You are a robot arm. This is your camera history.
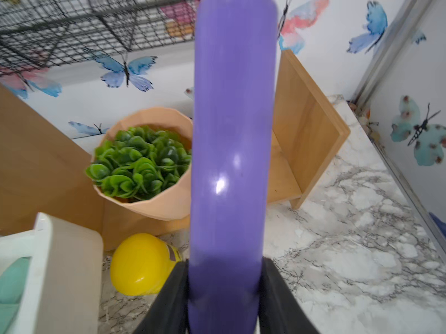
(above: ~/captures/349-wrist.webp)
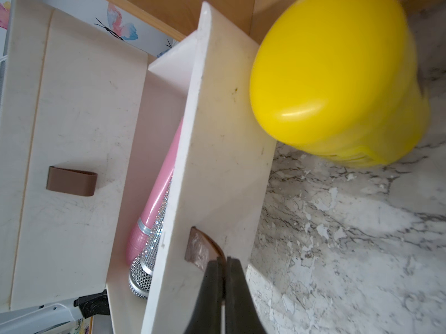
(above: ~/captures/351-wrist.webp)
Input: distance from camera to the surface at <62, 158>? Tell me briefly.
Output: I'd say 17 cm.
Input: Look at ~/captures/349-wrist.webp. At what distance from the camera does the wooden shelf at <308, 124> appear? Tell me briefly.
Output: About 24 cm from the camera.
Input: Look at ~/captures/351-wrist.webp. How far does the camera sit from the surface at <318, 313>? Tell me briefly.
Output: Its depth is about 18 cm.
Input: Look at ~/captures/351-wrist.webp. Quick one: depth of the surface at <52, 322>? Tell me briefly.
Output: Looks like 38 cm.
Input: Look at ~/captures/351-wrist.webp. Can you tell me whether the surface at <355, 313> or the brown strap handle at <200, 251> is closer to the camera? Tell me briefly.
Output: The brown strap handle at <200, 251>, by the look of it.
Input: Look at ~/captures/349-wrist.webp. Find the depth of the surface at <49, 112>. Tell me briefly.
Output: The surface at <49, 112> sits about 45 cm away.
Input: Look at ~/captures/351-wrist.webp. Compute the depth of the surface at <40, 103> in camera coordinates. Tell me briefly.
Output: Its depth is about 15 cm.
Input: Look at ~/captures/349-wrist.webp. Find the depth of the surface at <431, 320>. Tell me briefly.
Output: Its depth is about 28 cm.
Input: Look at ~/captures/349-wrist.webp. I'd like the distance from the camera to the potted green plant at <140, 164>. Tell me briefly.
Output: That's 21 cm.
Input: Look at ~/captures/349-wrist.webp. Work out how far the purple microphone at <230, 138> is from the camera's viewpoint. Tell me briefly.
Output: The camera is 7 cm from the purple microphone at <230, 138>.
